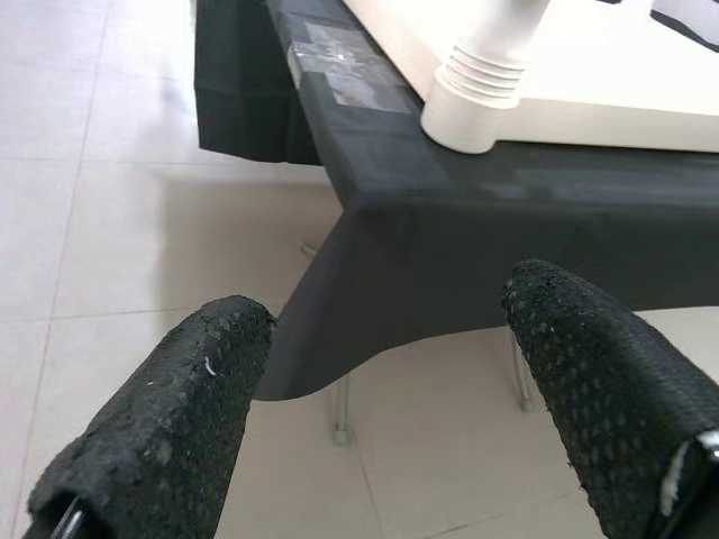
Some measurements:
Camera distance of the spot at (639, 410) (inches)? ~2.5 inches
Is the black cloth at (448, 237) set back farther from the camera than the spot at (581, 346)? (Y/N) Y
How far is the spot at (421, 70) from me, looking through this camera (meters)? ~0.344 meters
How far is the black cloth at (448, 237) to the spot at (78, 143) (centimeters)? ~131.6 centimeters
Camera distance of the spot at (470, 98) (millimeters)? ~281 millimeters
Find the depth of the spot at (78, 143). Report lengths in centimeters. ~123.5 centimeters
